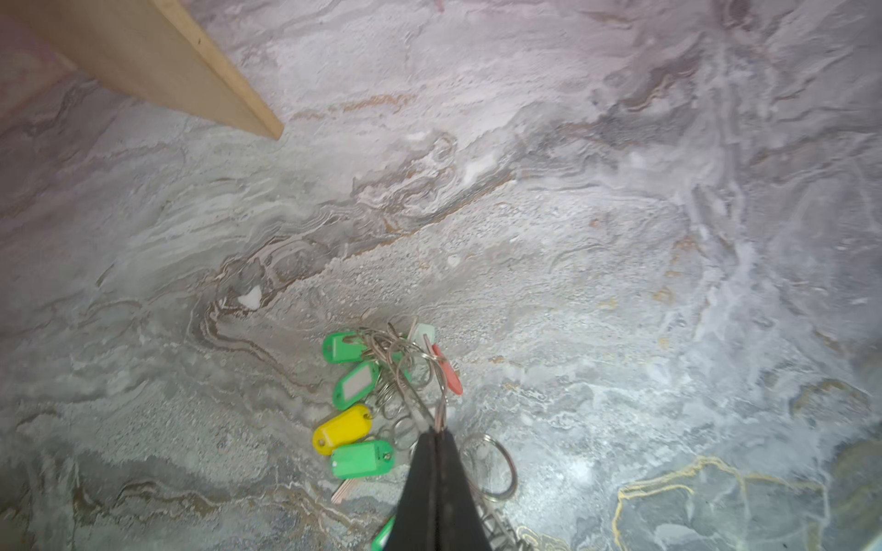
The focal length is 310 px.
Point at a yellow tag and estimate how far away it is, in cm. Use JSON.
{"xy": [347, 427], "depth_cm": 23.0}
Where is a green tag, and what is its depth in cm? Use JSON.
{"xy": [359, 460], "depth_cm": 22.3}
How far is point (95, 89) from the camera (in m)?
0.327
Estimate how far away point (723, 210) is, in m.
0.252
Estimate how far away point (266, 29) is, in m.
0.325
